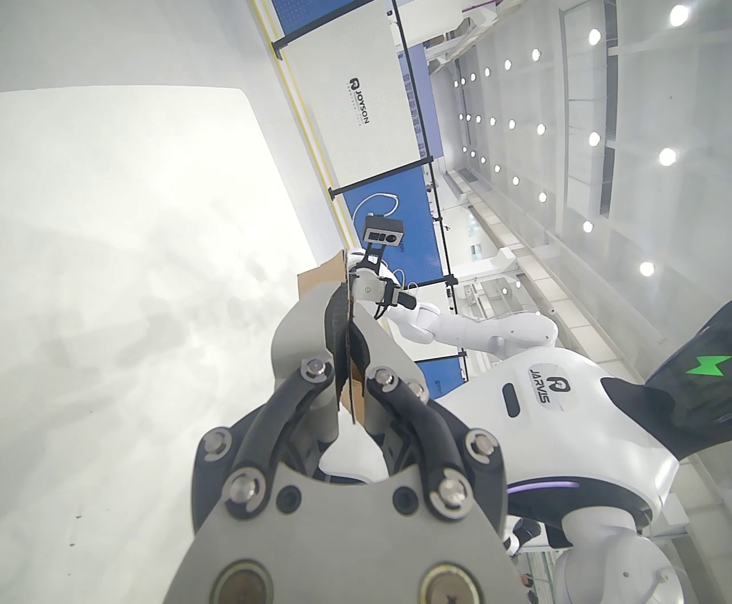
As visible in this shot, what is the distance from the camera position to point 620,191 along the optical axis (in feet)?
12.197

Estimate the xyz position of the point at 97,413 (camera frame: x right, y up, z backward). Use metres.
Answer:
(-0.257, -0.108, -0.262)

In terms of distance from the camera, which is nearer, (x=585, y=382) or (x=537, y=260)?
(x=585, y=382)

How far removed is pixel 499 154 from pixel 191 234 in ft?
25.096

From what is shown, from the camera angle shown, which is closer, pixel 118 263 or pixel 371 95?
pixel 118 263

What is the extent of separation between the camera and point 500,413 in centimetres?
47.0

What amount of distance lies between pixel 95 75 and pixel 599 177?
5.861 metres

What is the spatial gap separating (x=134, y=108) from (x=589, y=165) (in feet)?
19.066

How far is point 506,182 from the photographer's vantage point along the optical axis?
6.283 metres

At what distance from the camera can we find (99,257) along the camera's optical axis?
0.955ft

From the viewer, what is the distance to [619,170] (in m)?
3.624

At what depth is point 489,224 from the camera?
6473 millimetres

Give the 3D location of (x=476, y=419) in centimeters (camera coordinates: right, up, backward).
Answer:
(23.5, -20.8, -49.9)

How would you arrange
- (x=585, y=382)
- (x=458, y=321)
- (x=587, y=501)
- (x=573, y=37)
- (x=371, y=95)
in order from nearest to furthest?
(x=587, y=501) → (x=585, y=382) → (x=458, y=321) → (x=371, y=95) → (x=573, y=37)

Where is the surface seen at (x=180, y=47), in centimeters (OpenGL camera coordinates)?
(-88.0, 134.7, -130.0)

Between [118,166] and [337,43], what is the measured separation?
302.9 centimetres

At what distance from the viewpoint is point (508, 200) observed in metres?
6.380

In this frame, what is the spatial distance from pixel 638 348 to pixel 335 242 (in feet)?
15.648

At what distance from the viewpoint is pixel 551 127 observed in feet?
14.706

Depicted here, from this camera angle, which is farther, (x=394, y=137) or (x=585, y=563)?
(x=394, y=137)

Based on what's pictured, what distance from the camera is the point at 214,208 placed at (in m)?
0.487

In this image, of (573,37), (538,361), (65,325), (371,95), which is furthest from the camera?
(573,37)

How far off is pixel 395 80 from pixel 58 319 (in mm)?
3131
